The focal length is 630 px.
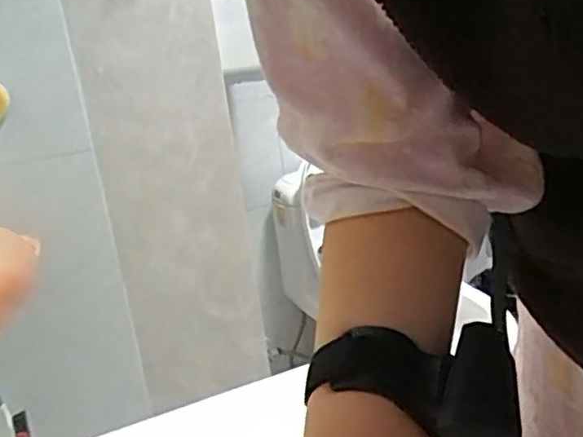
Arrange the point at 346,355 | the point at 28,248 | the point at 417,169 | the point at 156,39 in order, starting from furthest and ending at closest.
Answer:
the point at 156,39 > the point at 28,248 > the point at 417,169 > the point at 346,355

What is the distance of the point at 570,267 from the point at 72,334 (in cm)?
111.0

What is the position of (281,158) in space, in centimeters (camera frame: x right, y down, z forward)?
(-2.8, -16.9, 176.9)

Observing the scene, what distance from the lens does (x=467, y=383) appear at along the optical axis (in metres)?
0.299

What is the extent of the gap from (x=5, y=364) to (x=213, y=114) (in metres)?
0.650

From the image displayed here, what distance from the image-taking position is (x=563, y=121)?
0.276 m

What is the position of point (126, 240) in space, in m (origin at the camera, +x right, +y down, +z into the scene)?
(-0.349, 0.047, 1.332)

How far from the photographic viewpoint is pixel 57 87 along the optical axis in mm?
1230

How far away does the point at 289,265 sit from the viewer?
5.648ft

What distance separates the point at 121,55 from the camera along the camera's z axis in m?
1.249

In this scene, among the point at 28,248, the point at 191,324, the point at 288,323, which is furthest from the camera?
the point at 288,323

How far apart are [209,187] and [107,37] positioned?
0.375 meters

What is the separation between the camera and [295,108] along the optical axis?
13.29 inches

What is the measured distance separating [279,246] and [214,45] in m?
0.596

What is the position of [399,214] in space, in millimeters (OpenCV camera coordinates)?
(62, -2, 360)

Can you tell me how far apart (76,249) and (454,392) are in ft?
3.530

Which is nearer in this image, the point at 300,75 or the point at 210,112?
the point at 300,75

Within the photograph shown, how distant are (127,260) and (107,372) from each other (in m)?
0.258

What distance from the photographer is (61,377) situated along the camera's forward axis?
4.349ft

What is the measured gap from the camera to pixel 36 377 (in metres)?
1.291

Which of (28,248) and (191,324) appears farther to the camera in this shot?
(191,324)

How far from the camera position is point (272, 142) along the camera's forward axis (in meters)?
1.745
